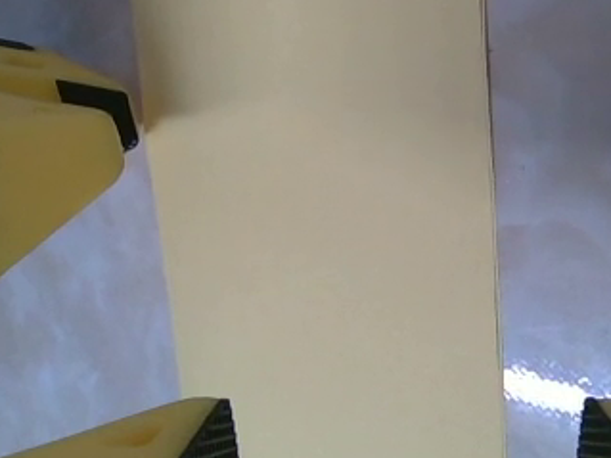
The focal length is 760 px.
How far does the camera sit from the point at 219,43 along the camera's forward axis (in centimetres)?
17.4

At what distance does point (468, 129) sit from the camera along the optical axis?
0.432 feet

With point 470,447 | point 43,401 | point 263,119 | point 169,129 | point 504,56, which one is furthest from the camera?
point 43,401

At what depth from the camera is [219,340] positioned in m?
0.20

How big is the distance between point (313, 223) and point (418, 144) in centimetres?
3.5

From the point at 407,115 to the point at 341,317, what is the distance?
0.05 metres

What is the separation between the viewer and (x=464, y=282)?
140 mm

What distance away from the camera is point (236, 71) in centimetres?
17.2

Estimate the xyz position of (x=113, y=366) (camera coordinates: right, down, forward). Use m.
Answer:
(-0.057, 0.041, 0.241)

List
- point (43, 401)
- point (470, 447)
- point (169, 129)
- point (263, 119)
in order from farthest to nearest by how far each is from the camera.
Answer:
point (43, 401)
point (169, 129)
point (263, 119)
point (470, 447)

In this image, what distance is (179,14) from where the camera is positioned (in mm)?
182

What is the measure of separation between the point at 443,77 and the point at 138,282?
12.1 cm

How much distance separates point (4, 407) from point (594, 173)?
259mm

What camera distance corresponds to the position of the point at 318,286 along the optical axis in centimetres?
16.9

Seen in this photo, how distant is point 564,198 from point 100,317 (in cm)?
16.1

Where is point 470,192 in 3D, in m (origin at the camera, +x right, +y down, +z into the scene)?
(0.030, -0.007, 0.135)

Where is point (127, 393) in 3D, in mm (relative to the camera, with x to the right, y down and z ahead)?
(-52, 48, 239)

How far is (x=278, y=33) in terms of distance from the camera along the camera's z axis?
0.16 m

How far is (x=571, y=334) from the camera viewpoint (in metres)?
0.13

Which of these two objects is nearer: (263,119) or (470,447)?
(470,447)

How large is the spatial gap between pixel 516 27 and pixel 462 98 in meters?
0.02

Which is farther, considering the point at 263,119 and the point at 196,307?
the point at 196,307
